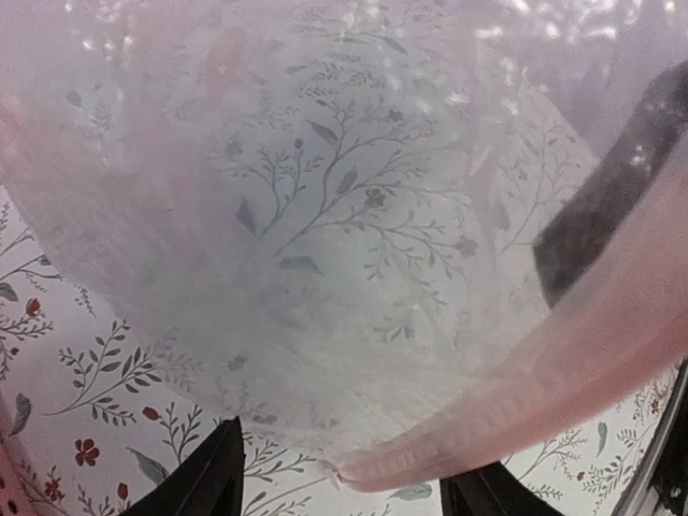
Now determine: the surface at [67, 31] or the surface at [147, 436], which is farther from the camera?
The surface at [67, 31].
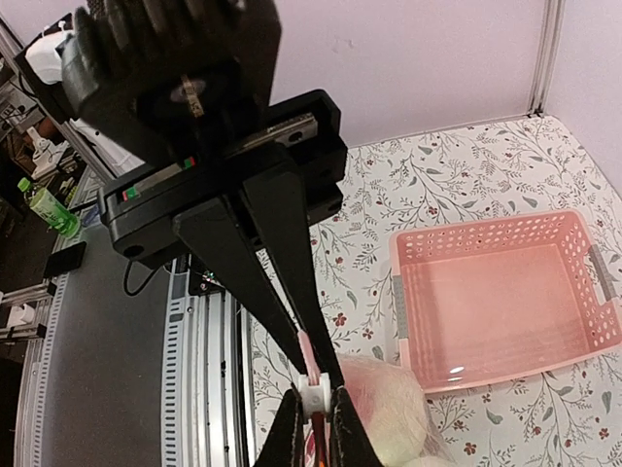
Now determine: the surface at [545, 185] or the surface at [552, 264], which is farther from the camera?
The surface at [545, 185].
